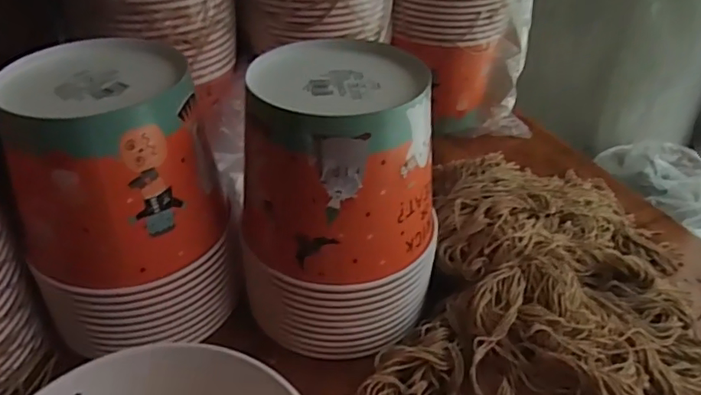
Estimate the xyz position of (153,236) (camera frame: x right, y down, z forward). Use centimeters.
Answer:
(-13.9, 2.8, 39.7)

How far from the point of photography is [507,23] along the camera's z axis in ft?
2.14

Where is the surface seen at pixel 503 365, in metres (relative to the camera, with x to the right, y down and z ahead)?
(0.111, 0.121, 0.411)

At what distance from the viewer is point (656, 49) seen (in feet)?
4.08

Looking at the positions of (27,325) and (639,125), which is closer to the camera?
(27,325)

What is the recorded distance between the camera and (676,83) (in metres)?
1.34

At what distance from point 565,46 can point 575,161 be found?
50.9 centimetres

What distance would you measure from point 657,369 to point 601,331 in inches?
1.75

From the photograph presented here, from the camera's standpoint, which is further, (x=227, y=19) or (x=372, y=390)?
(x=227, y=19)

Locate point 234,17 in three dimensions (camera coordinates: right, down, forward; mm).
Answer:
(-120, -186, 580)

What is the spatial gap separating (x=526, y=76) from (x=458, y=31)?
554 mm

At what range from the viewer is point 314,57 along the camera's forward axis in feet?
1.42

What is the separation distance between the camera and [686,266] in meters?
0.55

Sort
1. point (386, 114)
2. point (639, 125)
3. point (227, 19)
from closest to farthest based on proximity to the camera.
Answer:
point (386, 114) < point (227, 19) < point (639, 125)

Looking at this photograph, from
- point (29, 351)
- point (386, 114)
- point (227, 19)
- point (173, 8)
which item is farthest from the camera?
point (227, 19)

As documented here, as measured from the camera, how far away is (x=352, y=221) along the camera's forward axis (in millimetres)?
386

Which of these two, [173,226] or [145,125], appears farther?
[173,226]

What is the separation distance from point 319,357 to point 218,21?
12.98 inches

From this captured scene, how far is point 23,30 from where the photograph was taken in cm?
54.0

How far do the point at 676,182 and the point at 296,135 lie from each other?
1023 mm

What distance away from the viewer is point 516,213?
0.51 m

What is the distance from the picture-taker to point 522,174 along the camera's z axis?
58.4 cm

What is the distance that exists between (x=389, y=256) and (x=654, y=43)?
1.09 meters
